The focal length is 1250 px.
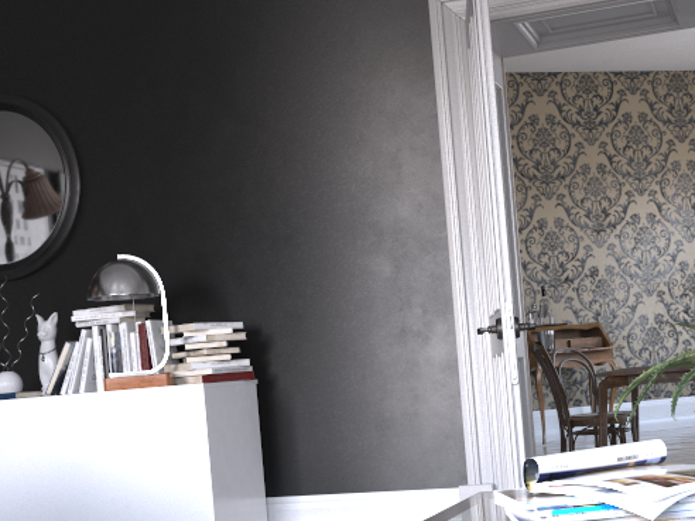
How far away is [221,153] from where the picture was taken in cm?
599

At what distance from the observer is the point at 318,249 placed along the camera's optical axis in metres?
5.80

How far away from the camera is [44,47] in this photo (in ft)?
20.8

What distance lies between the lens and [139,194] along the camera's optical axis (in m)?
6.13

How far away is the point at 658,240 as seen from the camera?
13.7 metres

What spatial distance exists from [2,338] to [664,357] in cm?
893

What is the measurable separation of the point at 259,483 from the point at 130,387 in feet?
2.49

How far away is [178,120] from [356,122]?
90cm

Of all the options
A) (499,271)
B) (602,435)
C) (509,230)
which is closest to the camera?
(499,271)

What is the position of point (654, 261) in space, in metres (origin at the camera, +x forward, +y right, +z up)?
(13.65, 3.35, -0.02)

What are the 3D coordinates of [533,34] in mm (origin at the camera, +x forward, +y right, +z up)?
(5952, 866, 1046)

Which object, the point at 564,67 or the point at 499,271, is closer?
the point at 499,271

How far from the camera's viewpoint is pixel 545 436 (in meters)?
13.0

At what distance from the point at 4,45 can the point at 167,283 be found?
149 cm

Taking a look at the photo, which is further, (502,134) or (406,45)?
(502,134)

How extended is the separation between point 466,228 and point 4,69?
252 cm

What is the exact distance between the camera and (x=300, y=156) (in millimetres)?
5860

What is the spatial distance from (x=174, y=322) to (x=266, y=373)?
0.53m

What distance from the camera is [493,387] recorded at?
549 cm

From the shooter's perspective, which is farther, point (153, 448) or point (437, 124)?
point (437, 124)

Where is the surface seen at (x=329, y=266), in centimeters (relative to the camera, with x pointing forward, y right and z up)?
(578, -8, -3)

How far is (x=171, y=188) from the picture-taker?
6070 millimetres

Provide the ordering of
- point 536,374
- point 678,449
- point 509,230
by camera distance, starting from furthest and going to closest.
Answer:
point 536,374
point 678,449
point 509,230
